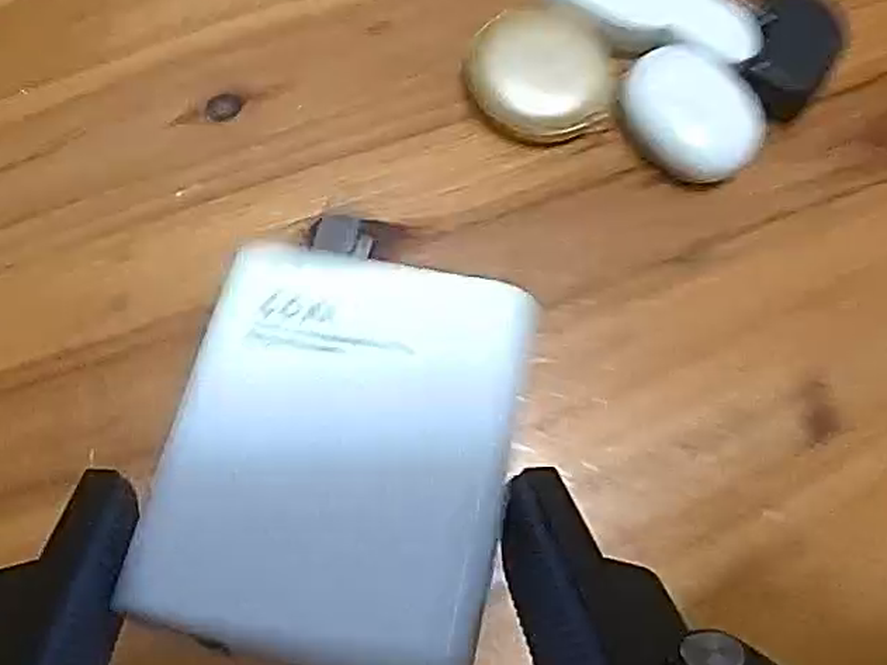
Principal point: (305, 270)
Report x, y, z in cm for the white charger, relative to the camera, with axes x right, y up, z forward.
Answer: (0.2, -2.6, 10.6)
